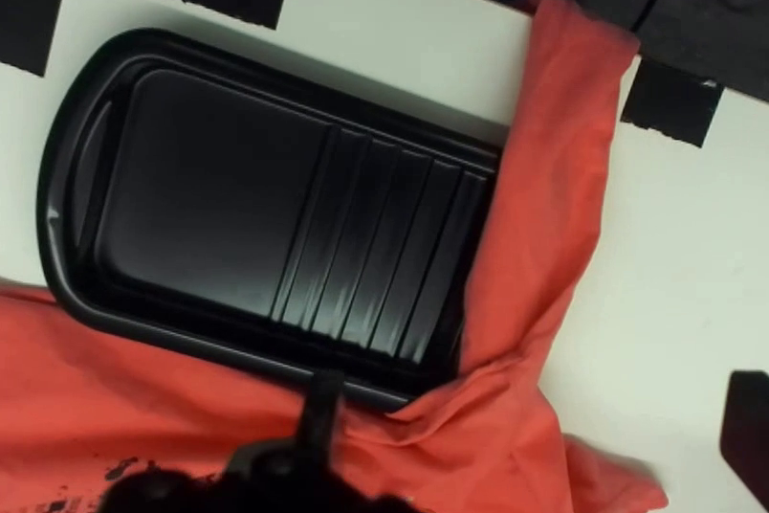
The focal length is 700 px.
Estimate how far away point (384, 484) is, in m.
0.39
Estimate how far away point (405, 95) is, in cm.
37.3
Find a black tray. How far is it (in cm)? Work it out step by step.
Pixel: (217, 189)
Opposite edges: (220, 362), (301, 79)
Size in the image = √((301 - 220)² + (362 - 79)²) = 294 px
Physical size ≈ 15.3 cm
Distance from the camera = focal length × physical size / size in the image = 700 × 15.3 / 294 = 36.4 cm
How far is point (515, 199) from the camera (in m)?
0.36
